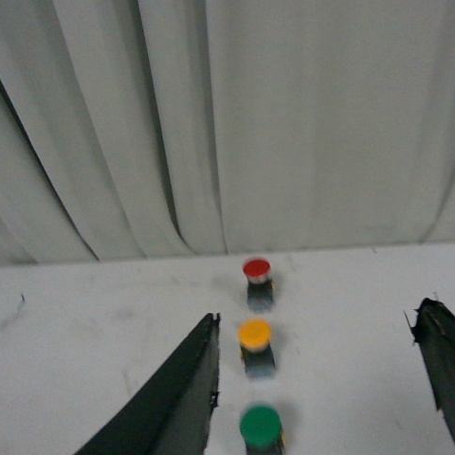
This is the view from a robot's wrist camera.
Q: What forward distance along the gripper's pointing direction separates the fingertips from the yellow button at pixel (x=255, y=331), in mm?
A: 237 mm
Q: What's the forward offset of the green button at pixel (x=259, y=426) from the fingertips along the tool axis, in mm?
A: 131 mm
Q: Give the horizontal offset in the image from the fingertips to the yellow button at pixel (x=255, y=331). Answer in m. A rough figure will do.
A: left by 0.03 m
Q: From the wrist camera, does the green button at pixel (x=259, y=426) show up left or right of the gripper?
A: left
